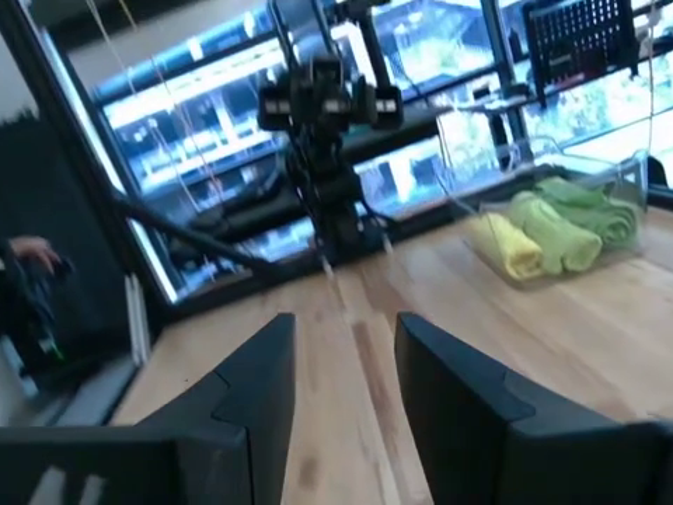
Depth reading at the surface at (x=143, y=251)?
0.76 metres
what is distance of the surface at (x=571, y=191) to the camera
0.57 metres
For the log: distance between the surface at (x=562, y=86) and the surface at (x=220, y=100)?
2.00 metres
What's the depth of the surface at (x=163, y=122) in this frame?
2.95 metres
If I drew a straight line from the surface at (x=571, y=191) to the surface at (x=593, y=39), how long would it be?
2.12 metres
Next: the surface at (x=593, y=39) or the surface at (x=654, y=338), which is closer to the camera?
the surface at (x=654, y=338)
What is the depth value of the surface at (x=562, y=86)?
2.26 metres
